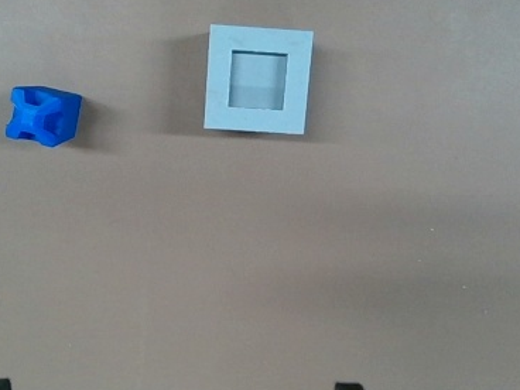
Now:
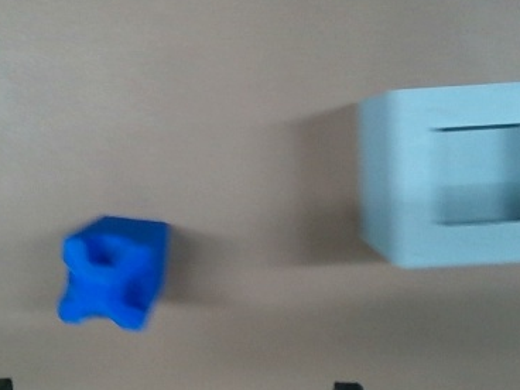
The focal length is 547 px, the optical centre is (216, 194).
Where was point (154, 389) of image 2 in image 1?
[63, 200]
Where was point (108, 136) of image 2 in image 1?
[48, 33]
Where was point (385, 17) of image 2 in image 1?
out of view
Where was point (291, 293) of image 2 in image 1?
[155, 148]
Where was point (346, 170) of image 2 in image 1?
[197, 74]
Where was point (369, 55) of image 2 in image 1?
[219, 3]
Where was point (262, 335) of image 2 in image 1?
[134, 173]
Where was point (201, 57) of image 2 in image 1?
out of view
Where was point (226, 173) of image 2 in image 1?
[121, 67]
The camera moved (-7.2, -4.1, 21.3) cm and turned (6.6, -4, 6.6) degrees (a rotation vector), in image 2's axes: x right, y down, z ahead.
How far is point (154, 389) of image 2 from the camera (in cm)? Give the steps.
In image 1: (63, 200)
Lens distortion: small
Without the rotation = (63, 200) rotated by (-6.6, 4, -6.6) degrees = (107, 278)
Parallax in y = 278 - 389 = -111 px
Pixels from centre = 278 - 194 = 84 px
Depth = (focal length * move down - pixels from centre * move ahead) / parallax = (547 * (-4.1) - 84 * 21.3) / (-111) = (-2242.7 - 1789.2) / (-111) = -4031.9 / (-111) = 36.3 cm
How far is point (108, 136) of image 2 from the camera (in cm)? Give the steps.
In image 1: (48, 33)
Lens distortion: small
Without the rotation = (48, 33) rotated by (-6.6, 4, -6.6) degrees = (79, 119)
Parallax in x = 79 - 108 = -29 px
Pixels from centre = 79 - 216 = -137 px
Depth = (focal length * move right - pixels from centre * move ahead) / parallax = (547 * (-7.2) - (-137) * 21.3) / (-29) = (-3938.4 - (-2918.1)) / (-29) = -1020.3 / (-29) = 35.2 cm
